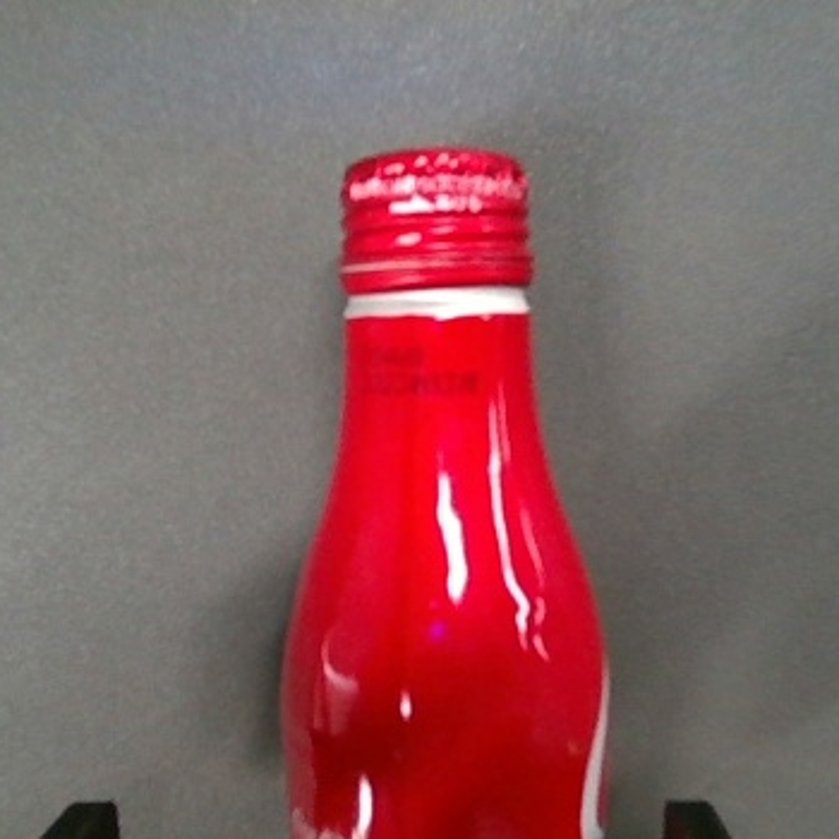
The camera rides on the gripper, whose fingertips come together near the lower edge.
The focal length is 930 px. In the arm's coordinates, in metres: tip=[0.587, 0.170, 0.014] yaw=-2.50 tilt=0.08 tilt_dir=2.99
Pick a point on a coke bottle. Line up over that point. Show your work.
Coke bottle: pixel (444, 646)
Going straight down, the gripper lands at: (382, 819)
Offset right in the image ≈ 0.010 m
Offset up in the image ≈ 0.037 m
Image right, in the arm's axes = (cos(yaw), sin(yaw)) = (cos(-2.50), sin(-2.50)) = (-0.801, -0.598)
Image up, in the arm's axes = (-sin(yaw), cos(yaw)) = (0.598, -0.801)
Move = offset right * image right + offset up * image up = 0.010 * (-0.801, -0.598) + 0.037 * (0.598, -0.801) = (0.014, -0.036) m
New position = tip + move = (0.587, 0.170) + (0.014, -0.036) = (0.601, 0.134) m
Length of the move = sqrt(0.014^2 + (-0.036)^2) = 0.039 m
Lined up to begin with (within 0.02 m)? 0.039 >= 0.02, so no
